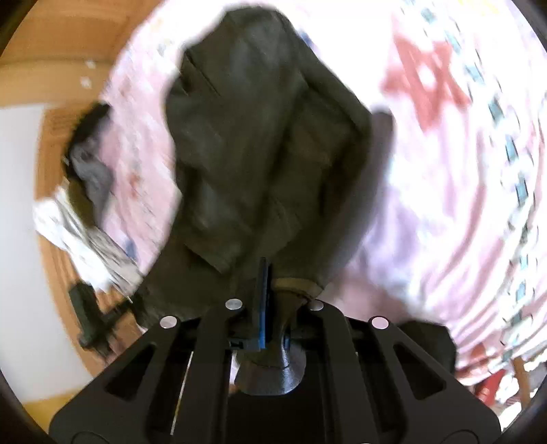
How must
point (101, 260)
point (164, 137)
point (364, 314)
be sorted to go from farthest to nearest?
point (101, 260)
point (164, 137)
point (364, 314)

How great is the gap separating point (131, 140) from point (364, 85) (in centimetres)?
87.8

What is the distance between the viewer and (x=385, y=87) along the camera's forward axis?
25.7cm

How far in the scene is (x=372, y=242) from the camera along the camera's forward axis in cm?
31.0

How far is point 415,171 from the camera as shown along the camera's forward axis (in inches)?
10.34

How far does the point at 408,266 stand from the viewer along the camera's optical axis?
0.932ft

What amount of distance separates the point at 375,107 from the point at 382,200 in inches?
5.83

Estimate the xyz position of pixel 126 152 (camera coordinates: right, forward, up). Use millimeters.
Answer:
(-655, 740, 261)

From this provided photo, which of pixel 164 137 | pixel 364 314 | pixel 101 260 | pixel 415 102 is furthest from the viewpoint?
pixel 101 260

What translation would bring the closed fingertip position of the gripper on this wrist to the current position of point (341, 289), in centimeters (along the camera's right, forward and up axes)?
(11.8, 21.5, -10.3)

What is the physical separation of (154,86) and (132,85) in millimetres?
292

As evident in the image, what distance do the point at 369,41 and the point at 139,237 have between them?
3.199 feet

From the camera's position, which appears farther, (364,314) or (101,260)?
(101,260)

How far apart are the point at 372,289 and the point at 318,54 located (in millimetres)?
430

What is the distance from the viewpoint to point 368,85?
27.1 centimetres

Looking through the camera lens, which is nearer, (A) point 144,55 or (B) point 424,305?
(B) point 424,305

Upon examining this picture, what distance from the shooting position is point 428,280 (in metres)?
0.268

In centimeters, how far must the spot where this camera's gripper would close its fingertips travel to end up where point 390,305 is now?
29.4

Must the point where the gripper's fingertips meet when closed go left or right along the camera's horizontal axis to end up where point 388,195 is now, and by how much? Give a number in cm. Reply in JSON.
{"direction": "right", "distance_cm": 17.5}

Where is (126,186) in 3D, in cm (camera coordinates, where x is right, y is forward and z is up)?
(-66.4, 77.1, 11.2)

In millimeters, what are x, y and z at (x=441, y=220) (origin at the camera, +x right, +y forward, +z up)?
(259, 250, -14)

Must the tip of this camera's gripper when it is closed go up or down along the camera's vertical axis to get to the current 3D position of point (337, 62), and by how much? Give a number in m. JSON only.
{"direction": "up", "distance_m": 0.295}

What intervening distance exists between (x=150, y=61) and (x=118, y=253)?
895mm

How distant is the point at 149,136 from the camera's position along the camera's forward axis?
0.617 metres

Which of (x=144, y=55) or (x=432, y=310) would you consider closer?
(x=432, y=310)

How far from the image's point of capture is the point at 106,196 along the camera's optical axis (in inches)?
29.34

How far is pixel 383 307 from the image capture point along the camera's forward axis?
0.307 metres
